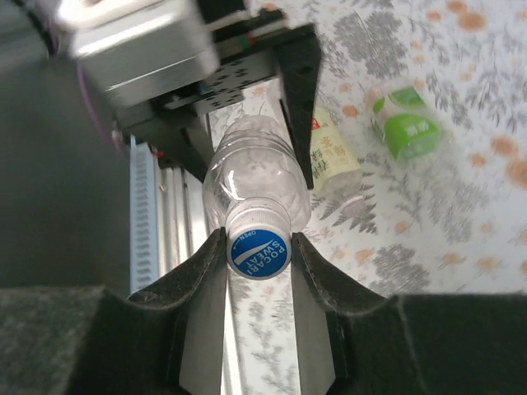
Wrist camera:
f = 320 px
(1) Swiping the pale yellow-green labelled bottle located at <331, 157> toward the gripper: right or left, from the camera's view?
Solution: Left
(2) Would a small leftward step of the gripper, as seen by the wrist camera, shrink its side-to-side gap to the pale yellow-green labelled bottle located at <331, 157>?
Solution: No
